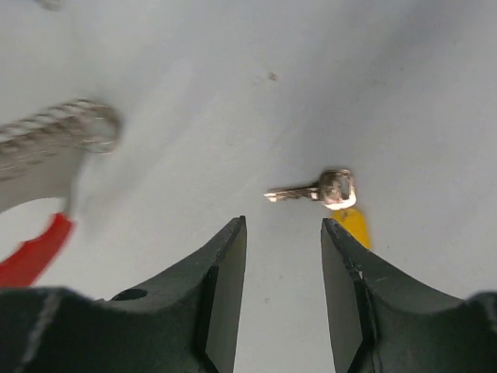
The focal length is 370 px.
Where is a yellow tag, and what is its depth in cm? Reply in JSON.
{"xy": [350, 217], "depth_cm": 22.7}
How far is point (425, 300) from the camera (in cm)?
6.7
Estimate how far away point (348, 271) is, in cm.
8.9
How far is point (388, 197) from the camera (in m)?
0.228
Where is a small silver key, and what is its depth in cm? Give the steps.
Position in the image: (333, 189)
Endpoints: (270, 200), (353, 186)
Apparent size = √((353 − 270)² + (200 − 186)²) = 84 px
True size ≈ 5.2 cm
Depth = focal length × true size ÷ apparent size = 370 × 5.2 ÷ 84 = 22.9 cm
